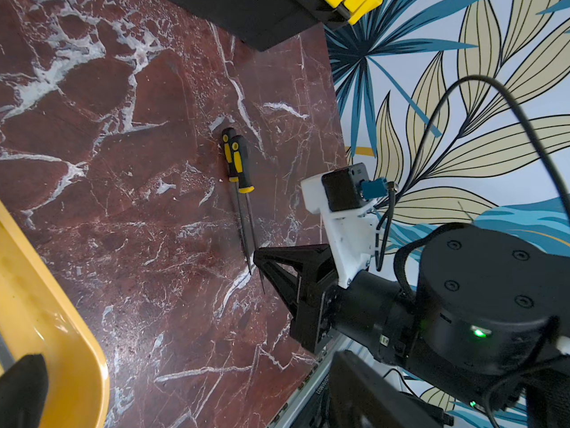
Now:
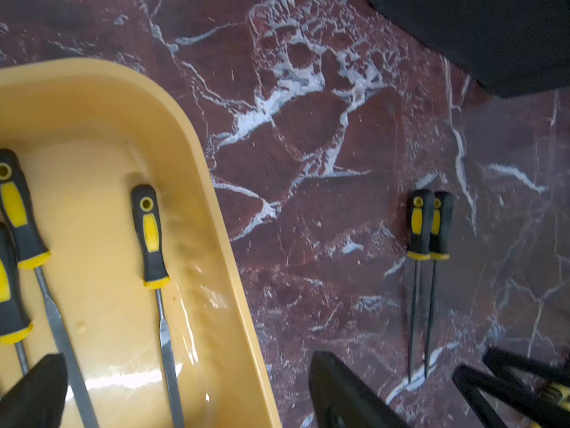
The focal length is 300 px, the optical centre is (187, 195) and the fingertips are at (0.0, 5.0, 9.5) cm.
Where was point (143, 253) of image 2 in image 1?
out of view
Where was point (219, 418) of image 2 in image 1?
[63, 367]
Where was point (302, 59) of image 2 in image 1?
[77, 30]
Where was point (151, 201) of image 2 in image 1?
out of view
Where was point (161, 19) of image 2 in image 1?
out of view
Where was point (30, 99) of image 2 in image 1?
out of view
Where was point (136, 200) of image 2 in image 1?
out of view
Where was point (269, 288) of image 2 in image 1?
[93, 240]
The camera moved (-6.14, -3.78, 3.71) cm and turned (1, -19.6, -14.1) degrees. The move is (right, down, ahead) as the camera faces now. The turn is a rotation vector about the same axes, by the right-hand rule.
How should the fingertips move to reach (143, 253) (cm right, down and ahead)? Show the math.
Match in image 1: out of view, so can't triangulate
Depth ≈ 18.9 cm
Right of the camera ≈ -2.7 cm
Down from the camera ≈ 3.4 cm
Offset = (right, down, depth) − fingertips = (-2.7, 3.4, 18.9) − (0.0, 5.0, 9.5) = (-2.7, -1.6, 9.4) cm
Would closing now pinch that exact spot? no
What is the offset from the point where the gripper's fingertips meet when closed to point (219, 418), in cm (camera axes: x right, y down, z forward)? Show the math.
Match in image 1: (63, 367)
Lens distortion: small
Corrected for the turn = (63, 367) rotated by (-1, 19.6, 14.1) degrees = (136, 337)
Parallax in x = 136 − 219 = -83 px
Pixels from centre = 136 − 187 = -51 px
Depth = (focal length × move right − pixels from centre × move ahead) / parallax = (300 × (-6.14) − (-51) × 3.71) / (-83) = (-1842 − (-189.21)) / (-83) = -1652.79 / (-83) = 19.9 cm
Right of the camera ≈ 2.1 cm
Down from the camera ≈ 13.9 cm
Offset = (right, down, depth) − fingertips = (2.1, 13.9, 19.9) − (0.0, 5.0, 9.5) = (2.1, 8.9, 10.4) cm
Would closing now pinch that exact spot? no
